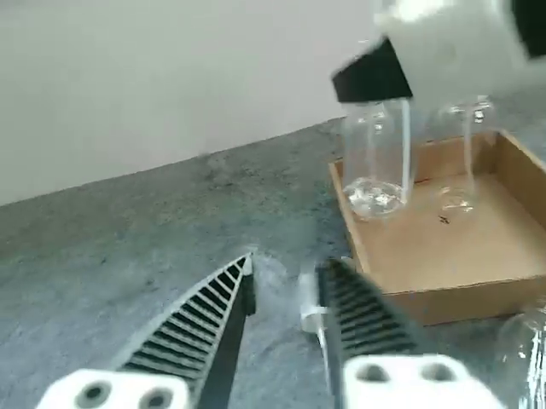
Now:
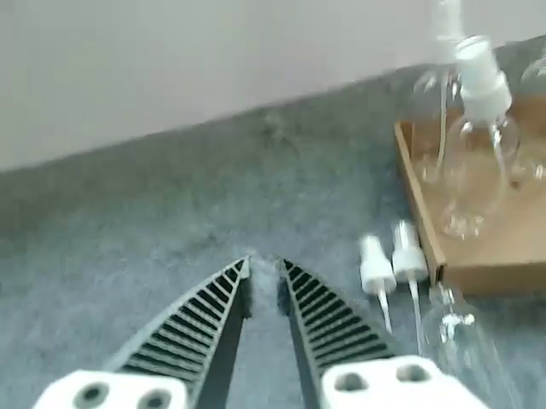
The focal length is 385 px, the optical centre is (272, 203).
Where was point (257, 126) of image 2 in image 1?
[200, 172]
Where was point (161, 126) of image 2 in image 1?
[101, 173]
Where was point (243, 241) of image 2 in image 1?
[181, 285]
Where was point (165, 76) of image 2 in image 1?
[105, 122]
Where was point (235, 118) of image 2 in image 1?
[178, 165]
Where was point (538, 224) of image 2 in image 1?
[468, 254]
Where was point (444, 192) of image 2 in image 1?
[380, 227]
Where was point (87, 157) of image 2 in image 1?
[18, 206]
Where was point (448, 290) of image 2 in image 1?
hidden
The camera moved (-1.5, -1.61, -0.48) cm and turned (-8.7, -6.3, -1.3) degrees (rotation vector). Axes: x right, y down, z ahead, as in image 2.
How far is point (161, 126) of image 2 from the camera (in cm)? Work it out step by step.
Match in image 1: (101, 173)
Lens distortion: small
With the camera's turn undone = (101, 173) rotated by (8.7, 6.3, 1.3) degrees = (148, 112)
Shift in y = 112 - 126 = -14 px
Pixels from centre = 112 - 203 = -91 px
Depth = (focal length * move down - pixels from centre * move ahead) / shift = (385 * (-1.61) - (-91) * (-0.48)) / (-14) = (-619.85 - 43.68) / (-14) = -663.53 / (-14) = 47.4 cm
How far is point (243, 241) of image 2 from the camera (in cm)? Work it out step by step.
Match in image 1: (181, 285)
Lens distortion: small
With the camera's turn undone = (181, 285) rotated by (8.7, 6.3, 1.3) degrees = (225, 223)
Shift in x = 225 - 243 = -18 px
Pixels from centre = 225 - 272 = -47 px
Depth = (focal length * move right - pixels from centre * move ahead) / shift = (385 * (-1.5) - (-47) * (-0.48)) / (-18) = (-577.5 - 22.56) / (-18) = -600.06 / (-18) = 33.3 cm
